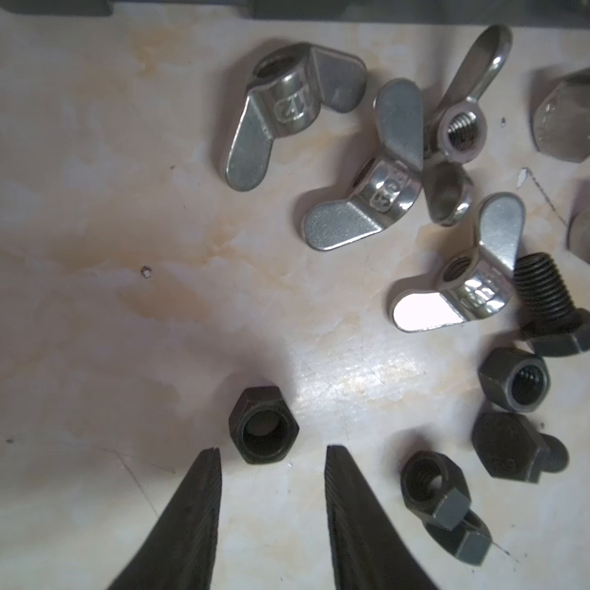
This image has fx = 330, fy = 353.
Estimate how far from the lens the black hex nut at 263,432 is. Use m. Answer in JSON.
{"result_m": 0.112}
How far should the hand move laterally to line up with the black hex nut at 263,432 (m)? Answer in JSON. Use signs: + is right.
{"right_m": -0.001}
